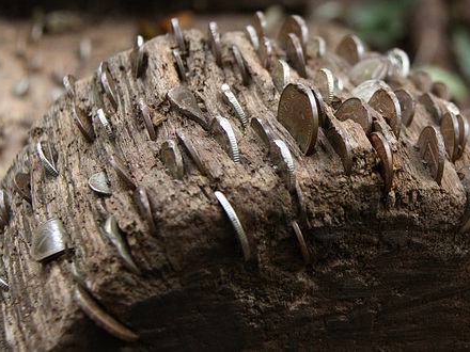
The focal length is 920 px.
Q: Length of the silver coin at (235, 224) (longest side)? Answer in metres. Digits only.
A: 0.023
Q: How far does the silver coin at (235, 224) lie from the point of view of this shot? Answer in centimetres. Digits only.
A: 28.2
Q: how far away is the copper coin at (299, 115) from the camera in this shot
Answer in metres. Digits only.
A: 0.299
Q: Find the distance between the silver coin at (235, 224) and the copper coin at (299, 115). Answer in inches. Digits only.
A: 1.7
